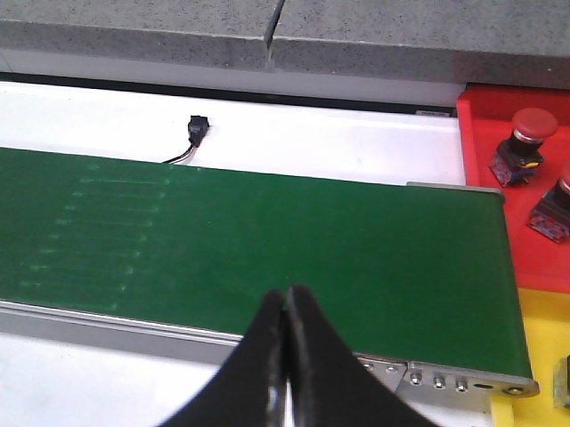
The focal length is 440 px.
side offset from the gripper to the red button at column 535, row 124 ... 22.1 cm to the right
the red button at column 535, row 124 along-axis offset from the fingertips ... 29.9 cm
